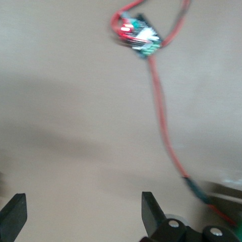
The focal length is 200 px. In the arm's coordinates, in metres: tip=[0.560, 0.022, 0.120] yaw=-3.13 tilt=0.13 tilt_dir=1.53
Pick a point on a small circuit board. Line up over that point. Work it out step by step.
Small circuit board: pixel (138, 36)
Spot straight below the gripper: (90, 146)
Offset right in the picture ≈ 0.066 m
Offset up in the picture ≈ 0.150 m
Picture right, in the arm's axes = (cos(yaw), sin(yaw)) = (cos(-3.13), sin(-3.13)) = (-1.000, -0.012)
Picture up, in the arm's axes = (-sin(yaw), cos(yaw)) = (0.012, -1.000)
Move = offset right × picture right + offset up × picture up = 0.066 × (-1.000, -0.012) + 0.150 × (0.012, -1.000) = (-0.064, -0.151) m
Target = tip + move = (0.560, 0.022) + (-0.064, -0.151) = (0.496, -0.129) m
Distance to move = √((-0.064)² + (-0.151)²) = 0.164 m
Already lined up (within 0.02 m)? 0.164 ≥ 0.02, so no
